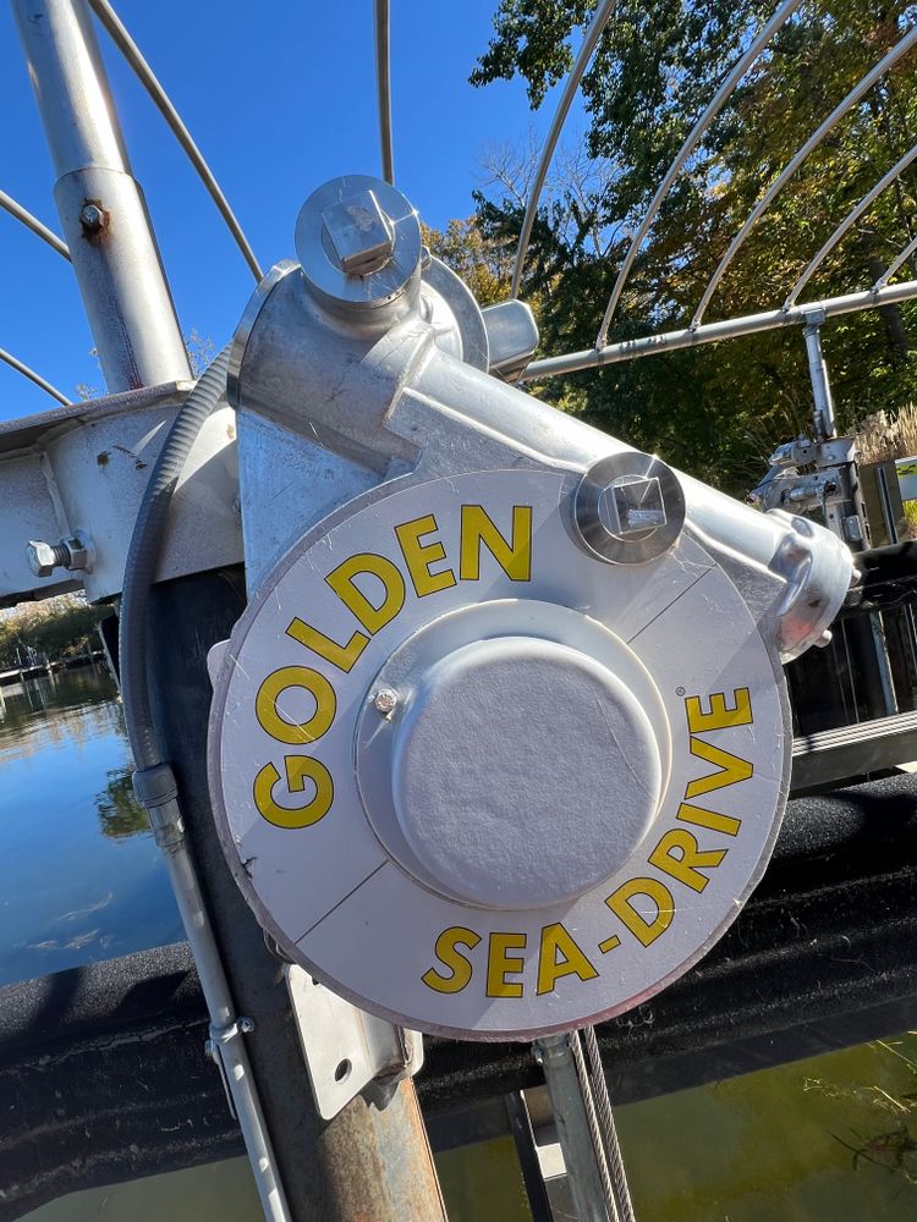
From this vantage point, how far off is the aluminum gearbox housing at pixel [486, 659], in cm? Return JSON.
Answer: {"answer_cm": 46.1}
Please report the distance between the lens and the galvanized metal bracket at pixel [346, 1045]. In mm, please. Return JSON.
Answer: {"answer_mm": 594}
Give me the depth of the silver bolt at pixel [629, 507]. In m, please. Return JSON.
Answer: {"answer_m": 0.478}
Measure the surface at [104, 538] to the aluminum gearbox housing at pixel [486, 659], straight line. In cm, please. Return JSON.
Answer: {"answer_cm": 31.1}
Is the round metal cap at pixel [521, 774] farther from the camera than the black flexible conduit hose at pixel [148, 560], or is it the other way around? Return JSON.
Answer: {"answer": "black flexible conduit hose"}
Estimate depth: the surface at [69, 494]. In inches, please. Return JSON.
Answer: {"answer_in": 24.8}
